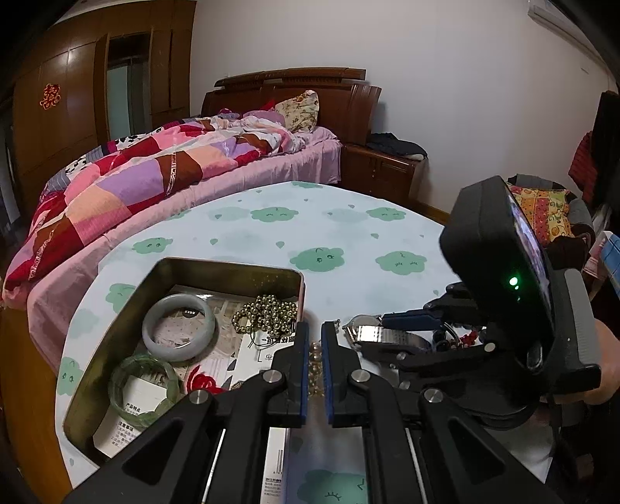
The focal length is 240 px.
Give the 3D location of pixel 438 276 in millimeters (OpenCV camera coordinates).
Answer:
(159, 11, 273)

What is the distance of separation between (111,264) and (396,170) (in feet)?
4.948

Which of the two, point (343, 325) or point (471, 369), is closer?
point (471, 369)

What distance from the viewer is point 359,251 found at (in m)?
0.301

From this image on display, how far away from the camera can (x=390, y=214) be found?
37.7 cm

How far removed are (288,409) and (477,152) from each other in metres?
1.918

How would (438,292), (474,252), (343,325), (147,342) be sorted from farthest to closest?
(438,292)
(343,325)
(147,342)
(474,252)

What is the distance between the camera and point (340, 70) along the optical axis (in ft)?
4.403

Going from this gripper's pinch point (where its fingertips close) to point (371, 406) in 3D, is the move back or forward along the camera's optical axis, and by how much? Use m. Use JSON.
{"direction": "back", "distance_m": 0.067}

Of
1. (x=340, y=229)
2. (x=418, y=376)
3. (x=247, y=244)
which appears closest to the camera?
(x=418, y=376)

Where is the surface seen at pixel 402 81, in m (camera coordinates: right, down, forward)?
(0.664, -1.375, 1.270)

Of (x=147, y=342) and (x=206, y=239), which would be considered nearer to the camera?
(x=147, y=342)

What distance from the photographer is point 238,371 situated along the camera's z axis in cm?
17.0

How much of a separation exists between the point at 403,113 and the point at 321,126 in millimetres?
638

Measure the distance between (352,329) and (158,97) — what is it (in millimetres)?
3503

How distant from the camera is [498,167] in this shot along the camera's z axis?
1.225 m

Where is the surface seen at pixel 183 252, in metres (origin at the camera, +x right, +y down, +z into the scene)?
(-0.167, -0.020, 0.276)

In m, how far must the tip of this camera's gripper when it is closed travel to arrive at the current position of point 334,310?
0.103

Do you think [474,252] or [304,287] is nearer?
[474,252]

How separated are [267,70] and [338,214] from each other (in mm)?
2355

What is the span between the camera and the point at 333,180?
1544 millimetres

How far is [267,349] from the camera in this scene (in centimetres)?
18.8

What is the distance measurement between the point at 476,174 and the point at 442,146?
33.0 cm

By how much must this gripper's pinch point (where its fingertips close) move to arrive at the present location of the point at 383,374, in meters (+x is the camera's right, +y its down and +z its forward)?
(0.057, 0.051, 0.042)

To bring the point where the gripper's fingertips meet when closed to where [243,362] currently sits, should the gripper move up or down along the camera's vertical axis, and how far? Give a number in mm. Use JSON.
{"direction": "down", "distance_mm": 42}

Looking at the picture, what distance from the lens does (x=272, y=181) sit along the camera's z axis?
1085 millimetres

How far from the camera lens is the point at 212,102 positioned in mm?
2031
